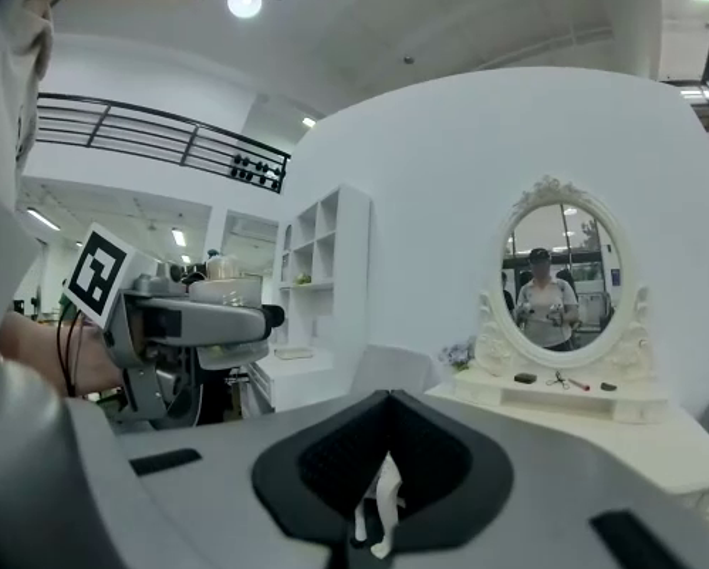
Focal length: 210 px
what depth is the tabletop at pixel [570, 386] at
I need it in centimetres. ~44 centimetres.
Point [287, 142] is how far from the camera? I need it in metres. ~3.92 metres.
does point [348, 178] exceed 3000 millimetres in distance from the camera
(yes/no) No.
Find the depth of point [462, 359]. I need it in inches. ~31 inches.
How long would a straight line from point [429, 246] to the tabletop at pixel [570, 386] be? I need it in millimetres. ~854 millimetres.
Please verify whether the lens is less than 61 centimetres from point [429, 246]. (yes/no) No.
